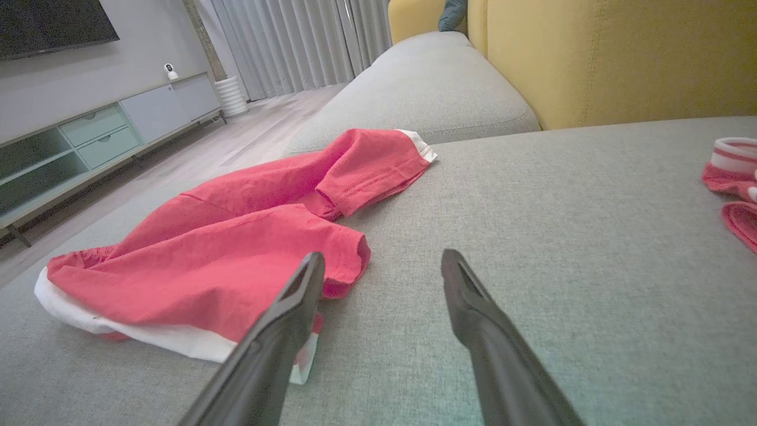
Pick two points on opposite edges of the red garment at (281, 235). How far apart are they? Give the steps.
Actual span ~ 27.6 cm
Edge pixels: (100, 313), (414, 180)
Span in the image = sqrt((414 - 100)**2 + (313 - 180)**2) = 341 px
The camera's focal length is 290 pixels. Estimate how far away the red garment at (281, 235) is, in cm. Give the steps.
Distance from the camera = focal length * actual span / span in the image = 290 * 27.6 / 341 = 23.5 cm
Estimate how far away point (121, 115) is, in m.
1.96
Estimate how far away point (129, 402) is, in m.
0.18
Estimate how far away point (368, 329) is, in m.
0.17
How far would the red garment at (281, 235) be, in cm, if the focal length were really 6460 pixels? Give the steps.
Distance from the camera = focal length * actual span / span in the image = 6460 * 27.6 / 341 = 522.9 cm
